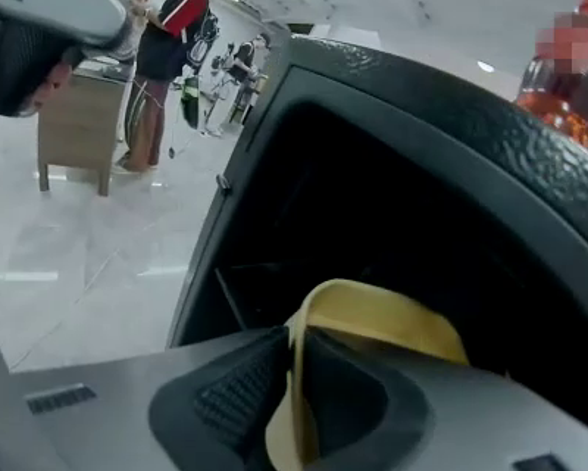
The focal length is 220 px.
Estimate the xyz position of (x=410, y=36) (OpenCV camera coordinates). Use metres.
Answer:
(1.530, -2.549, 2.022)

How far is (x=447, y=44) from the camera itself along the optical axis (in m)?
1.734

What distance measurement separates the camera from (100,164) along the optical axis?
3.047ft

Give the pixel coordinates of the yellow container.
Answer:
(374,320)

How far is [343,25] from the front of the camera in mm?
2681

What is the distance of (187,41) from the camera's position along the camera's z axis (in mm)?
928

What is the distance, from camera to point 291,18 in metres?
3.126

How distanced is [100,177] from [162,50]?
2.572 feet

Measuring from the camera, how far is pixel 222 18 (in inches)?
129.58

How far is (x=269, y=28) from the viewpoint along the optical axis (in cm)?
383.8

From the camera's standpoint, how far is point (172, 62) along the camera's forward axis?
96.8 cm

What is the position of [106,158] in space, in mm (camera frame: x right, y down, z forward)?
(-996, -390, 925)
